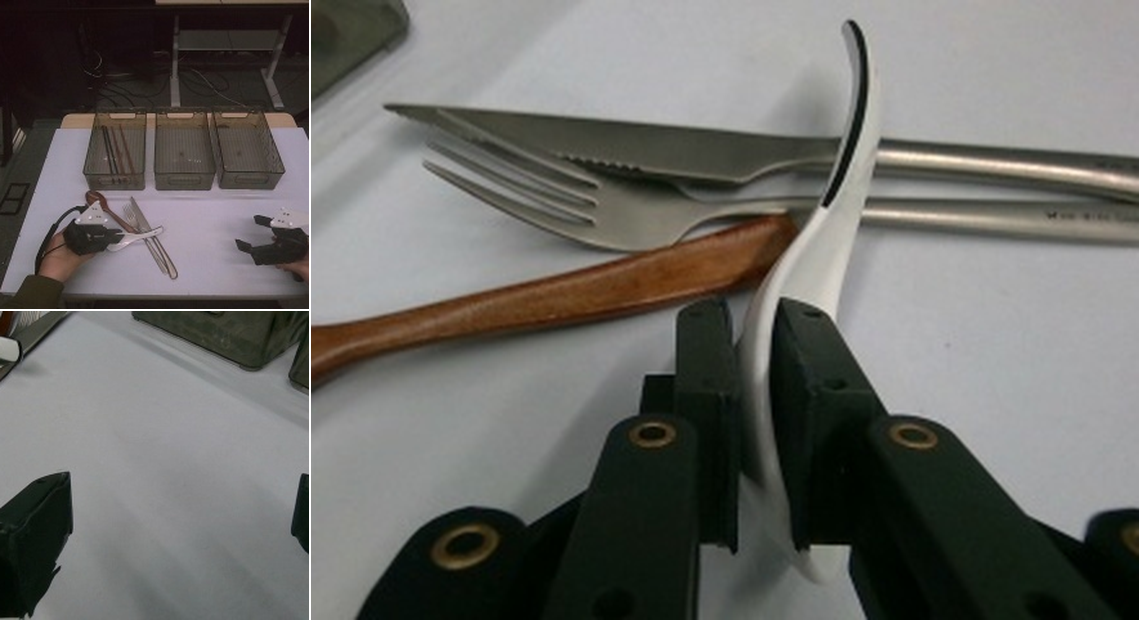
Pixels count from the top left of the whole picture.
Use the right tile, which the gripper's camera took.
Question: Which is further off, the white spoon seen at (816,244) or the point at (971,66)? Reply in plain English.
Answer: the point at (971,66)

Question: Can you estimate how far the point at (550,551) is from the point at (881,210)? A rough figure will do. Reply in plain English.
Answer: Just about 5 inches.

Question: between the point at (775,553) and the point at (932,249) which is further from camera
Reply in plain English.
Answer: That would be the point at (932,249).

